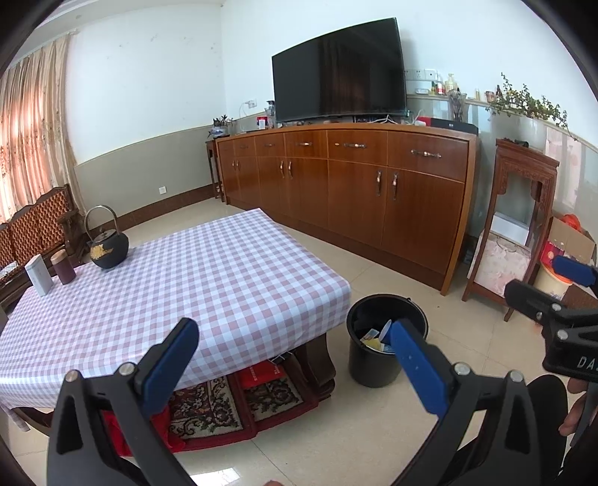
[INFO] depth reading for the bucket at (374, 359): 52.1 centimeters.
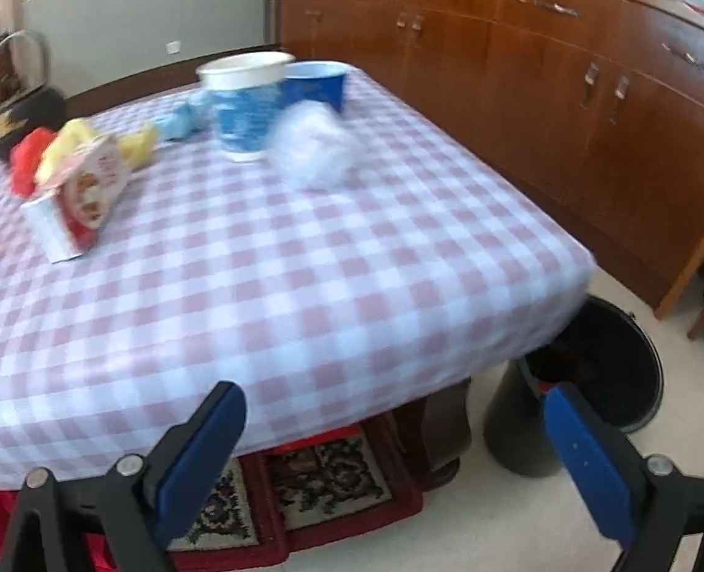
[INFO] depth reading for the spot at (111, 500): 5.7 centimeters.
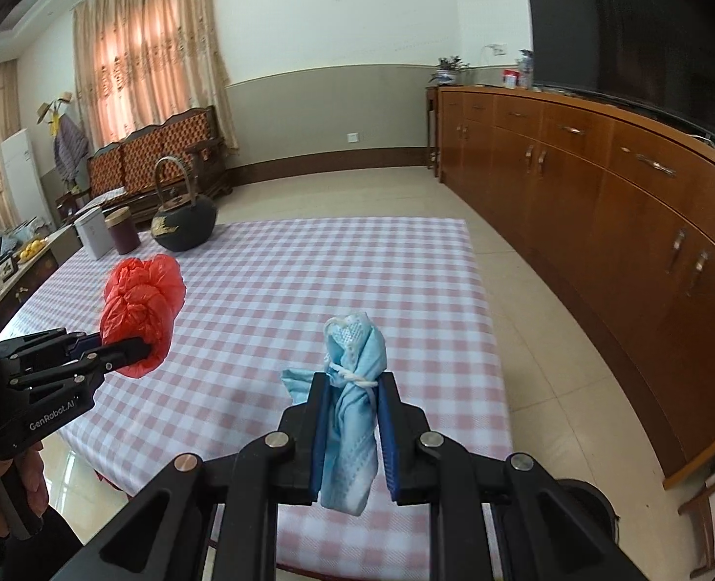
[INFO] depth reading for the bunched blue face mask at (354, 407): 9.9 centimeters.
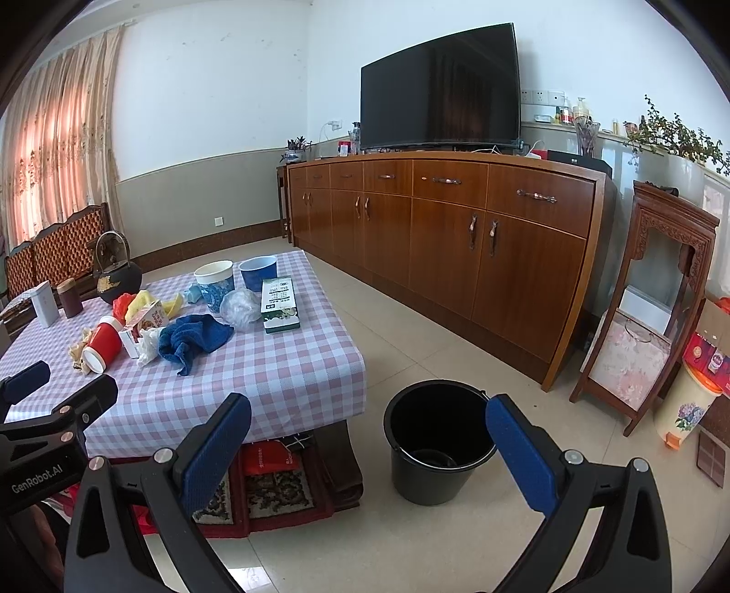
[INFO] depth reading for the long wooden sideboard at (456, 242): 104.3 centimeters.
